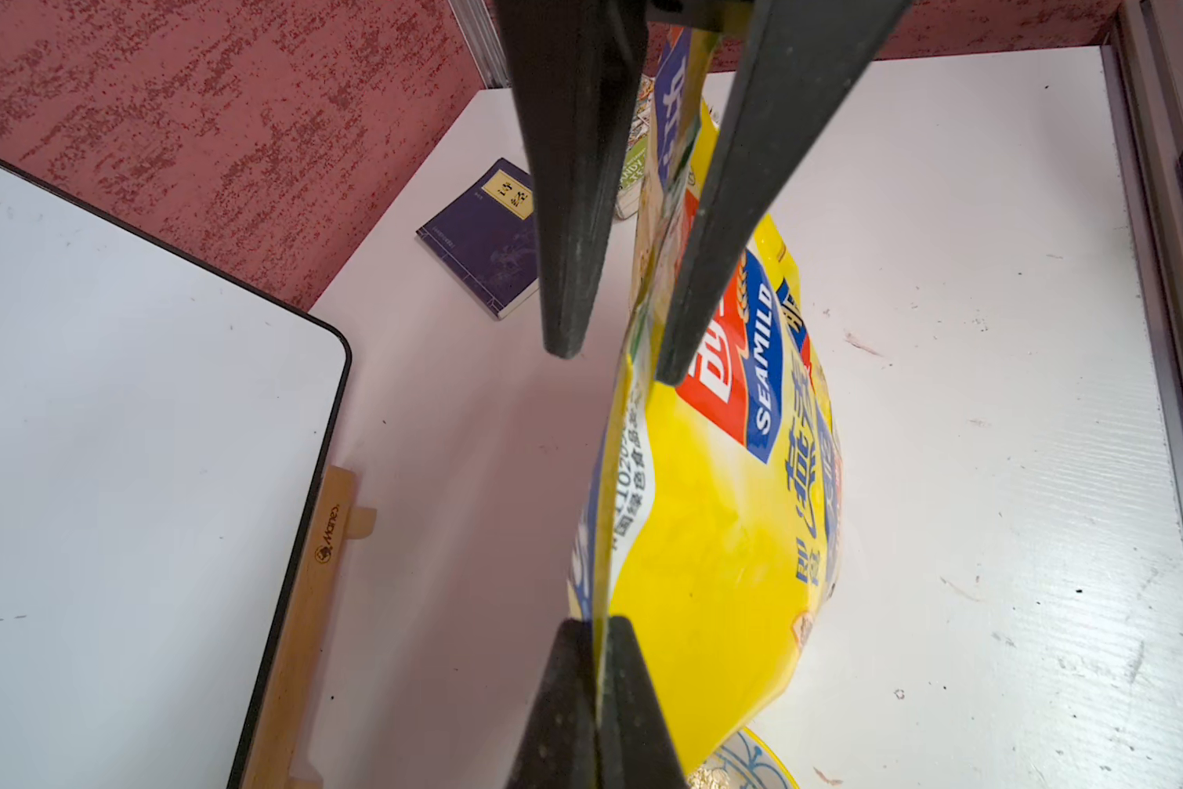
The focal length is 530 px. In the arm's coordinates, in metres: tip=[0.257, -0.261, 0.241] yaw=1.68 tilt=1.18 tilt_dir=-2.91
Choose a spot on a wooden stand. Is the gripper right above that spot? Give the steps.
Wooden stand: pixel (311, 611)
Where the gripper would land: (716, 741)
Gap right in the image ≈ -0.231 m
Gap up in the image ≈ 0.065 m
Image right, in the arm's axes = (cos(yaw), sin(yaw)) = (cos(1.68), sin(1.68)) = (-0.109, 0.994)
Image up, in the arm's axes = (-sin(yaw), cos(yaw)) = (-0.994, -0.109)
Move = gap right × image right + gap up × image up = -0.231 × (-0.109, 0.994) + 0.065 × (-0.994, -0.109) = (-0.039, -0.237) m
Goal = tip + move = (0.257, -0.261) + (-0.039, -0.237) = (0.218, -0.498) m
Distance to move = √((-0.039)² + (-0.237)²) = 0.240 m
Lined up (within 0.02 m)? 0.240 ≥ 0.02, so no
